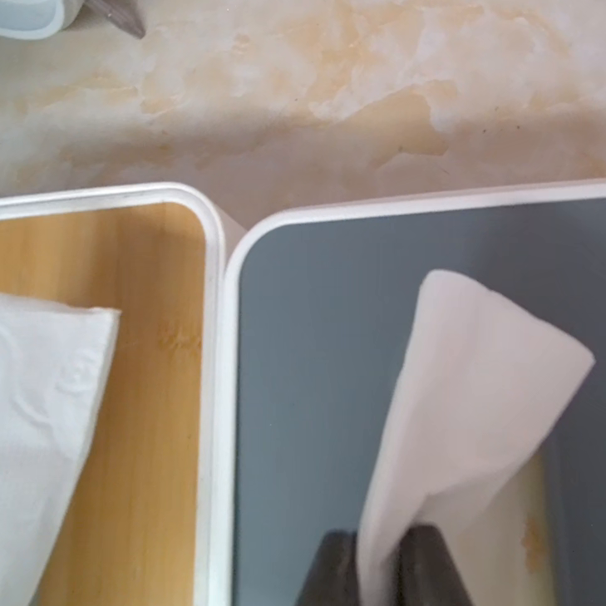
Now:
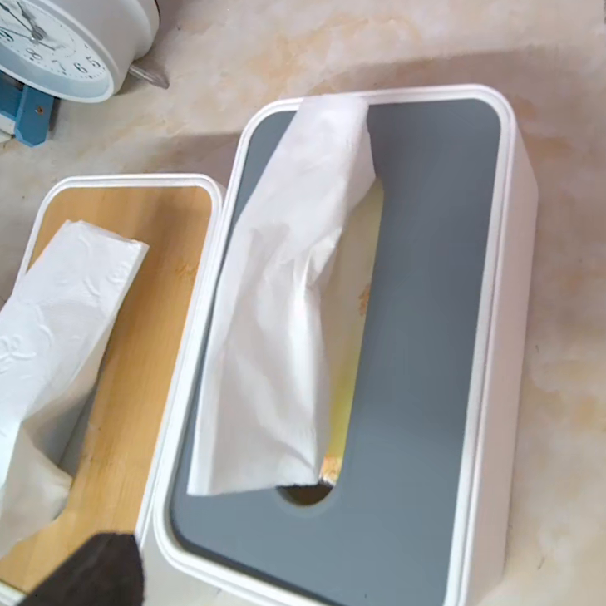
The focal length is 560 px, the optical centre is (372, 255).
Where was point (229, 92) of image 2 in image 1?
[250, 68]
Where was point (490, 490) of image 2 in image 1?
out of view
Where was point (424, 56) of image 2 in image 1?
[573, 85]
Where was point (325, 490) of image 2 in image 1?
out of view
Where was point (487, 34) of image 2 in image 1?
out of view
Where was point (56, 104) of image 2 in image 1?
out of view
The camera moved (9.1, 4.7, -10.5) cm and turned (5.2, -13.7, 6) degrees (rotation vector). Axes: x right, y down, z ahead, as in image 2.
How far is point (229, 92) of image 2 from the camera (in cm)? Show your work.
Same point in image 1: (250, 68)
Lens distortion: small, but non-square pixels can throw off triangulation
Depth by eye ≈ 35.1 cm
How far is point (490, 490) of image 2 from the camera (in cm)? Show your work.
Same point in image 1: out of view, so can't triangulate
Depth by eye ≈ 18.6 cm
